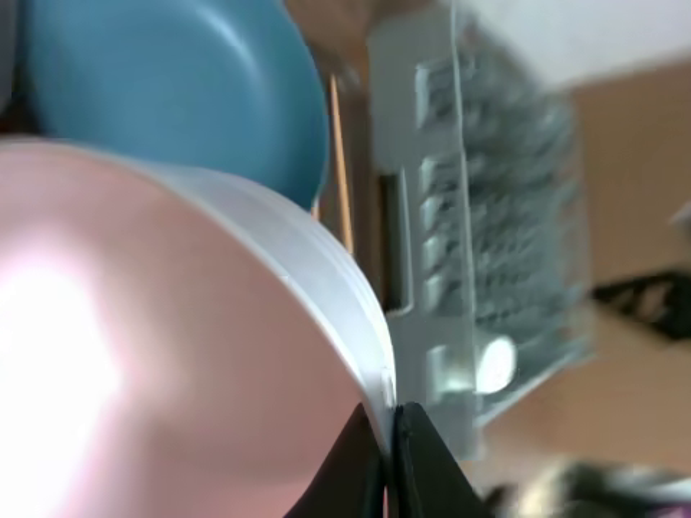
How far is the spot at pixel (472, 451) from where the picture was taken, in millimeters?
435

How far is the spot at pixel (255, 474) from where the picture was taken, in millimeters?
146

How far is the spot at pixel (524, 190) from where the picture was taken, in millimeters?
746

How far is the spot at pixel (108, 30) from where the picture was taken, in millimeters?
295

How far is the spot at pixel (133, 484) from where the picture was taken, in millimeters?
143

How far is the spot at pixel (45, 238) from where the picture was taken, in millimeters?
126

